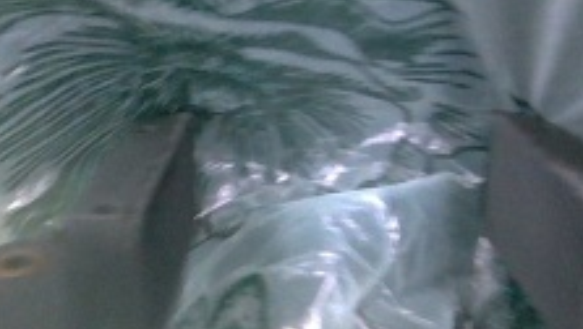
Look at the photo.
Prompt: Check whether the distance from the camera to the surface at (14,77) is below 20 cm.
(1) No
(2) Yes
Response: 2

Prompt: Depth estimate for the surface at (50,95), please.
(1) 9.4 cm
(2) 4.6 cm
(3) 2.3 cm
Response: 1

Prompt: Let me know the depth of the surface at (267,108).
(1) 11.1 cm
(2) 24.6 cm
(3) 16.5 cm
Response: 1

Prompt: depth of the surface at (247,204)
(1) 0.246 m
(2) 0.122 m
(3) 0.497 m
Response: 2

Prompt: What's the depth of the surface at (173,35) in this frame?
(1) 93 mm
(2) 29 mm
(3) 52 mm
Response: 1

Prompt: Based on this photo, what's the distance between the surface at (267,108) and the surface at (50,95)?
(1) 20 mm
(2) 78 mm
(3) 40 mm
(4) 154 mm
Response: 3

